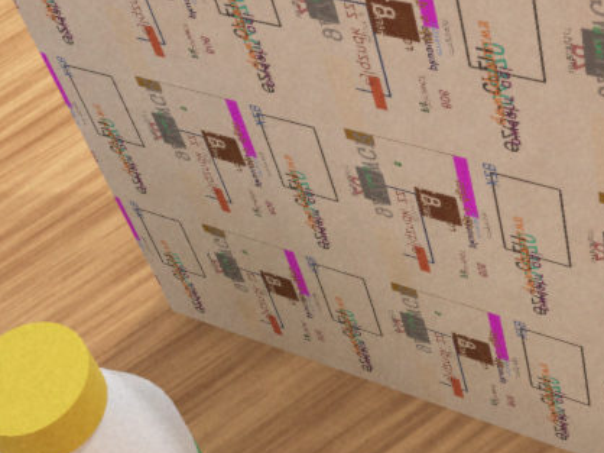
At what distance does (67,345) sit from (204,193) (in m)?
0.09

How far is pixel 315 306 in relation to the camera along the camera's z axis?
1.354ft

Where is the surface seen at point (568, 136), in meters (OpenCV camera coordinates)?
(0.057, -0.019, 0.290)

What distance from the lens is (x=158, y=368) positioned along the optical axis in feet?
1.50

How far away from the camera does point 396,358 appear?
413 millimetres

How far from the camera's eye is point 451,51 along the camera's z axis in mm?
286

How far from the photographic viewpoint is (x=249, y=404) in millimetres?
441

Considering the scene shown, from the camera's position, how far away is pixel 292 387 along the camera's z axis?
0.44 meters

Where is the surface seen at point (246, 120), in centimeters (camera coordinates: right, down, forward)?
(-1.4, -2.7, 34.8)

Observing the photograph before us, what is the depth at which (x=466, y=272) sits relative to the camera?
1.162 feet

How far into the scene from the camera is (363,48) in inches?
11.81

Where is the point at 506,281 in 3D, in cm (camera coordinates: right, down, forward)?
(5.2, 1.4, 34.8)

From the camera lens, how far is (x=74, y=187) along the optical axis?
20.50 inches
